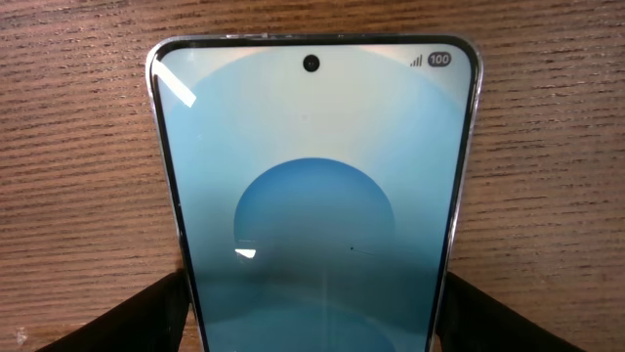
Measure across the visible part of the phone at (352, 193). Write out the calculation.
Real size ≈ 7.2 cm
Edges: (171, 193), (459, 193)
Apparent size = 459 - 171 = 288 px
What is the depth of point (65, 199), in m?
0.088
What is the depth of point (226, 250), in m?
0.083
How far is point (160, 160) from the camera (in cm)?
8.3
